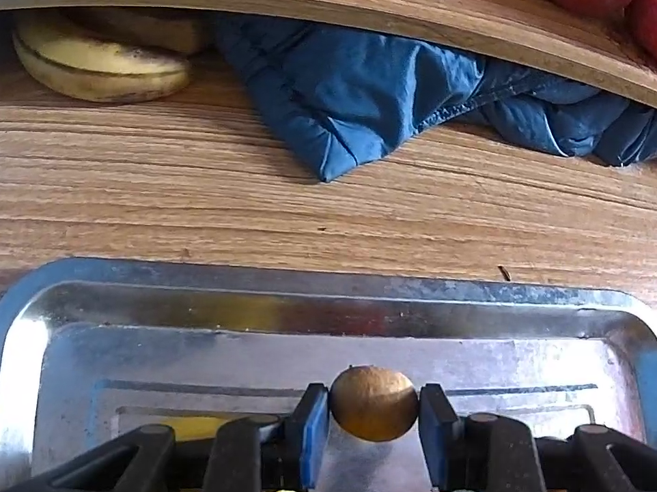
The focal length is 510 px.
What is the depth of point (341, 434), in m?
0.18
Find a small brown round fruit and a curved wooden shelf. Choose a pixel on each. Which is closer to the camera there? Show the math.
Small brown round fruit: at (373, 400), depth ≈ 14.2 cm
Curved wooden shelf: at (438, 7), depth ≈ 20.9 cm
Depths: 14.2 < 20.9
Closer to the camera: small brown round fruit
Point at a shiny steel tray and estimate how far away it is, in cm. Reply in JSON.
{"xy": [301, 280], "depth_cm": 19.0}
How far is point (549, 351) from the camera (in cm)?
22.1
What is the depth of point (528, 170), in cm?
27.1
